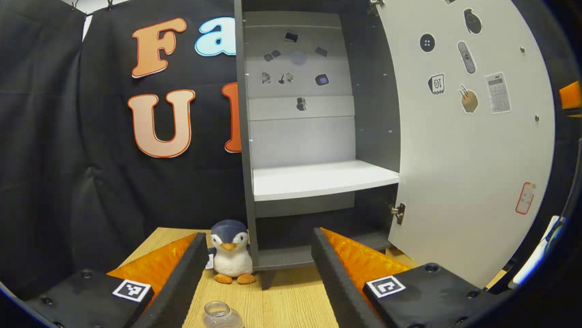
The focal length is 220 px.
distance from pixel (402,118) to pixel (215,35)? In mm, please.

851 mm

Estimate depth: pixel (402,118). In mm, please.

441 mm

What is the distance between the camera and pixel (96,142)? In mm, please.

713 mm

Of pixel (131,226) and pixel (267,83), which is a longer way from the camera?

Pixel (131,226)

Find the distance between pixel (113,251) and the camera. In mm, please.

739 mm

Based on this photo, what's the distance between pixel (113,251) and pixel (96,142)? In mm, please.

628 mm

